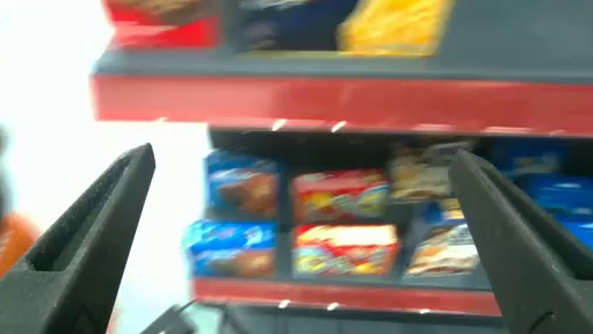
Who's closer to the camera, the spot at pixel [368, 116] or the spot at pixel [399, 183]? the spot at pixel [368, 116]
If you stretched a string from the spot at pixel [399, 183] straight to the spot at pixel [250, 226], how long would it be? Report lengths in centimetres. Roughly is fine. roughly 26 centimeters
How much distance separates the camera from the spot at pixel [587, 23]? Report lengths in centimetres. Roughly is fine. roughly 38 centimeters
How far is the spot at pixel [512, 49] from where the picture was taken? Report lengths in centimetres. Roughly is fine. roughly 35 centimeters
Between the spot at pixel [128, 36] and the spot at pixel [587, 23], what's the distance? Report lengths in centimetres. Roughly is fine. roughly 42 centimeters
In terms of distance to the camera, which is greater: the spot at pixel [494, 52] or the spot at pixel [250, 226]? the spot at pixel [250, 226]
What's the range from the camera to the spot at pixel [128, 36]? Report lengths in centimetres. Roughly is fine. roughly 32 centimeters
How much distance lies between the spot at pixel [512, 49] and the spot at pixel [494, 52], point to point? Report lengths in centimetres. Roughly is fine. roughly 2 centimeters
